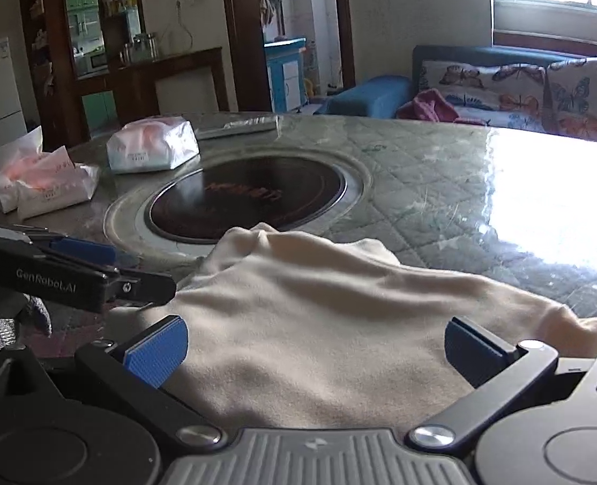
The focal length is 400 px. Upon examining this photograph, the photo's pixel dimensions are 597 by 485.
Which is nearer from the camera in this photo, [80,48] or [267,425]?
[267,425]

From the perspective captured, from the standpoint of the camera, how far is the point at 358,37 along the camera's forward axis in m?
1.996

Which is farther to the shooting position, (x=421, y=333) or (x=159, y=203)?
(x=159, y=203)

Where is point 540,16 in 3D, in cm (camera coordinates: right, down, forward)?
(152.8, -142.2, 188.7)

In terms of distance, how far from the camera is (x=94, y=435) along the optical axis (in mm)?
53

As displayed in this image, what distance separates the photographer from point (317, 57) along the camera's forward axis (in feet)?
13.660

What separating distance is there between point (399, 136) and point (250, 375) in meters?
0.479

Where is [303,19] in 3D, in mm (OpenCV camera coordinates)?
(38, -2503, 3991)

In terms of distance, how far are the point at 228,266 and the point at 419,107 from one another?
1.441 metres

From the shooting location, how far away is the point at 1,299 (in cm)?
18.2

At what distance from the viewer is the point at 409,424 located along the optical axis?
0.154 metres

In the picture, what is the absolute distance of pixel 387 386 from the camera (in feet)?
0.574

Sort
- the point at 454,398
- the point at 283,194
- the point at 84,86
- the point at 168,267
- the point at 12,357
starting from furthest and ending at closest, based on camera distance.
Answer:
the point at 84,86
the point at 283,194
the point at 168,267
the point at 454,398
the point at 12,357

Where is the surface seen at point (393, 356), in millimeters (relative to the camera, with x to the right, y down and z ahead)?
(47, 58, 191)

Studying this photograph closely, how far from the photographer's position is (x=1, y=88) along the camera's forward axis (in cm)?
314.4

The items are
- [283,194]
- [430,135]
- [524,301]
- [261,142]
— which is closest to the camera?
[524,301]

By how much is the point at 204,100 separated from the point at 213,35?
1.554 ft

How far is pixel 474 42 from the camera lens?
1.716m

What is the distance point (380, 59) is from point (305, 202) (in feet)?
6.222

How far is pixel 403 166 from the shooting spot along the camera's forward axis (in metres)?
0.465

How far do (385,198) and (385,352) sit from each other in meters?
0.228

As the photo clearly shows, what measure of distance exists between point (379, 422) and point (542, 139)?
1.794 ft

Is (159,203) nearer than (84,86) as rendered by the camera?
Yes
